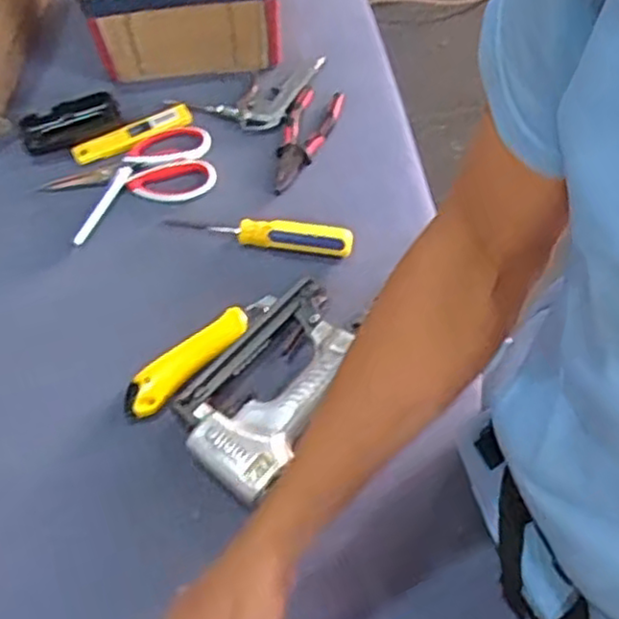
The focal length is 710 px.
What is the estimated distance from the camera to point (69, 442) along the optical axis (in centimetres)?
65.8

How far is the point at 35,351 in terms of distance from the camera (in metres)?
0.691

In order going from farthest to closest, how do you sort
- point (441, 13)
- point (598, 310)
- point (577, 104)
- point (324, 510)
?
point (441, 13) > point (324, 510) > point (598, 310) > point (577, 104)

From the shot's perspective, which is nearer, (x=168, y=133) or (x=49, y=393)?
(x=49, y=393)

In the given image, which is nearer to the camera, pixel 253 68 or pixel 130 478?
pixel 130 478

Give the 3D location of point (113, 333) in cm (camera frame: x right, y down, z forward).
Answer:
(-19.5, 2.4, 70.3)

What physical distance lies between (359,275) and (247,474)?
239 mm

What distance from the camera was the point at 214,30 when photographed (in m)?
0.770

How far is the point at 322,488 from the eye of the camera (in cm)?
44.1

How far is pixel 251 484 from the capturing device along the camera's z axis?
57.0cm

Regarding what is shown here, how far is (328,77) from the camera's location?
82.9cm

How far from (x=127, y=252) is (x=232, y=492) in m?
0.282

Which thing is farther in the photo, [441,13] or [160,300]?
[441,13]

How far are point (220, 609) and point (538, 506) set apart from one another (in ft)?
0.675

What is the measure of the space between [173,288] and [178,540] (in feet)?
0.818

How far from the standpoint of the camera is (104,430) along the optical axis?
65.4 centimetres

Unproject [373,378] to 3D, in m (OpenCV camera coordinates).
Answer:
(0.040, 0.043, 0.440)

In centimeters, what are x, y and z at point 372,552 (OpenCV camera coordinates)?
(5.0, 19.2, 56.3)

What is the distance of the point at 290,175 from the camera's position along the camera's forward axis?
2.475ft

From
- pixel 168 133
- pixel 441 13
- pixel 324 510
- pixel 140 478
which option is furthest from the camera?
pixel 441 13

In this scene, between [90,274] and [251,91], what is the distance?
0.940 ft

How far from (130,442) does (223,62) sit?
1.473 ft

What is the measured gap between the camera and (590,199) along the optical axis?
29.1 cm
